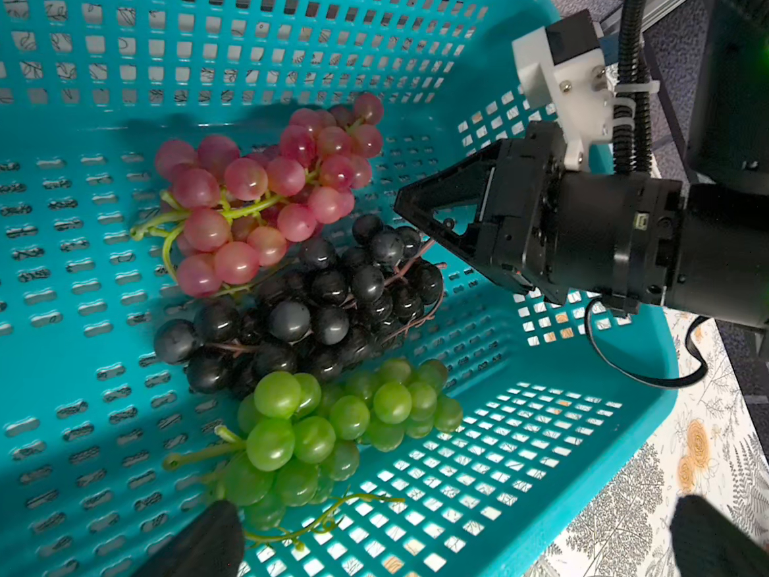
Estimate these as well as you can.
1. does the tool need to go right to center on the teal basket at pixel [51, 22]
no
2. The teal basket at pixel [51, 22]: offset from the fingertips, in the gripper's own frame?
left: 14.7 cm, then up: 8.9 cm, then forward: 12.2 cm
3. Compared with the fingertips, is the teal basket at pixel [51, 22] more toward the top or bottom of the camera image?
top
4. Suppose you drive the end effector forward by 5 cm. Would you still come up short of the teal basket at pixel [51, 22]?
yes
